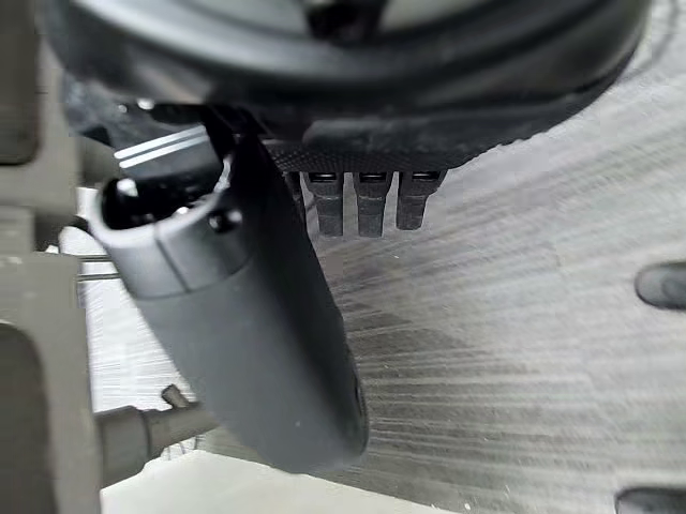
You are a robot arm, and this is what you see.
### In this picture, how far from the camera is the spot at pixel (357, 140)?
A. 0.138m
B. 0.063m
B

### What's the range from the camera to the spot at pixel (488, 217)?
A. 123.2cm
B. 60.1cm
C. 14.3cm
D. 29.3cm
B

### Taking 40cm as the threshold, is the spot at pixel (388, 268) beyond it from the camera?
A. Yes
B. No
A

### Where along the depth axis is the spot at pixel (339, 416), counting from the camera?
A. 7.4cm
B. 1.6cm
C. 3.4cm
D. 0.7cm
A

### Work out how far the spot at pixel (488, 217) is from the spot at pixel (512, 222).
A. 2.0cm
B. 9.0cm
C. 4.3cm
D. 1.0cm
C

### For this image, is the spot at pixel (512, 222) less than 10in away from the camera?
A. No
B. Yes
A

